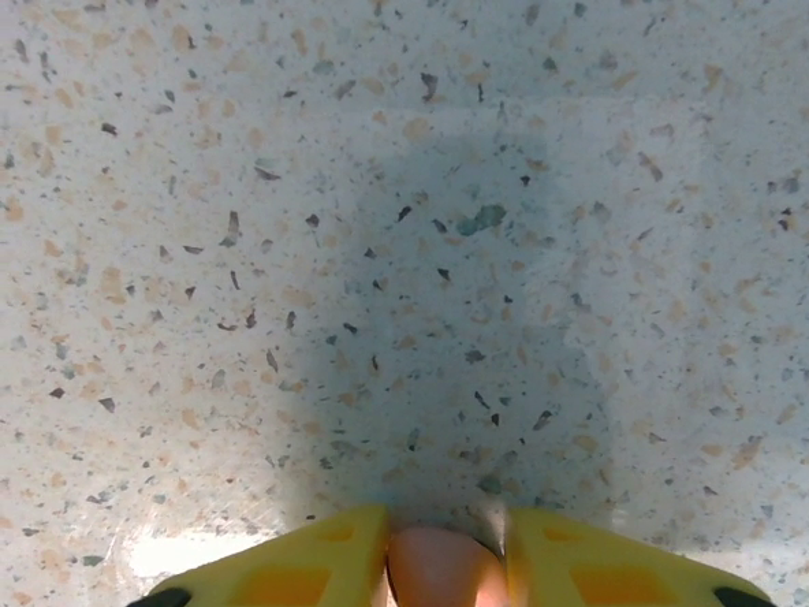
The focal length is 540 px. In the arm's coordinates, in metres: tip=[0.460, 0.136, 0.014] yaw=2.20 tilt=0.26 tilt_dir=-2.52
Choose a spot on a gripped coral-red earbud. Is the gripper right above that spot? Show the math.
Gripped coral-red earbud: pixel (435, 595)
Going straight down, the gripper lands at: (447, 532)
Error right in the image ≈ -0.002 m
Error up in the image ≈ -0.006 m
Image right, in the arm's axes = (cos(yaw), sin(yaw)) = (cos(2.20), sin(2.20)) = (-0.589, 0.808)
Image up, in the arm's axes = (-sin(yaw), cos(yaw)) = (-0.808, -0.589)
Move = error right · image right + error up · image up = -0.002 · (-0.589, 0.808) + (-0.006) · (-0.808, -0.589) = (0.006, 0.002) m
New position = tip + move = (0.460, 0.136) + (0.006, 0.002) = (0.466, 0.138) m
Length of the move = √(0.006² + 0.002²) = 0.006 m
Lined up (within 0.02 m)? 0.006 < 0.02, so yes
